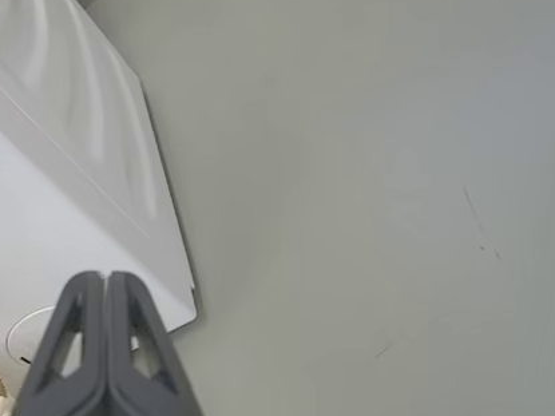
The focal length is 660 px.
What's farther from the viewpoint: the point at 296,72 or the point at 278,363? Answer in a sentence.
Comparing the point at 296,72 with the point at 278,363, the object at greater depth is the point at 296,72.
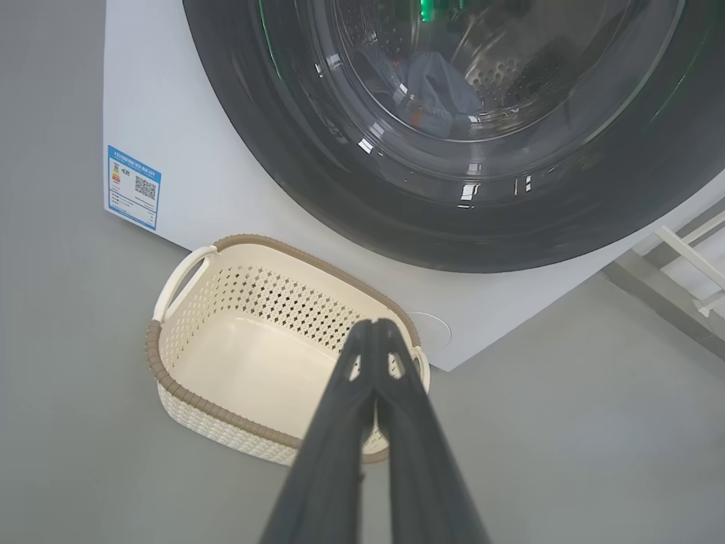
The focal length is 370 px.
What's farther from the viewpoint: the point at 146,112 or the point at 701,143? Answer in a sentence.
Comparing the point at 146,112 with the point at 701,143, the object at greater depth is the point at 146,112.
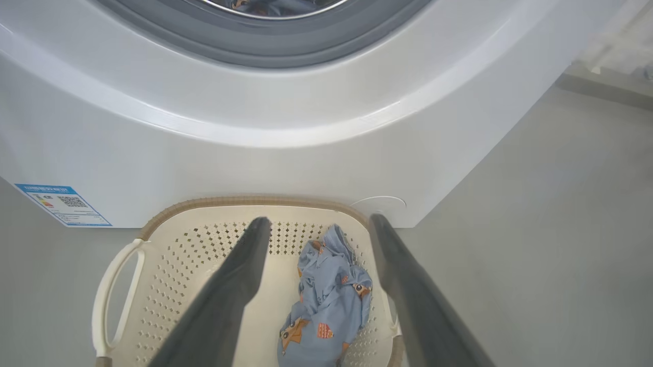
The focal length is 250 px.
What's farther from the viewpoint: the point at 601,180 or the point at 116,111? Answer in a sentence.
Comparing the point at 601,180 with the point at 116,111, the object at greater depth is the point at 601,180.
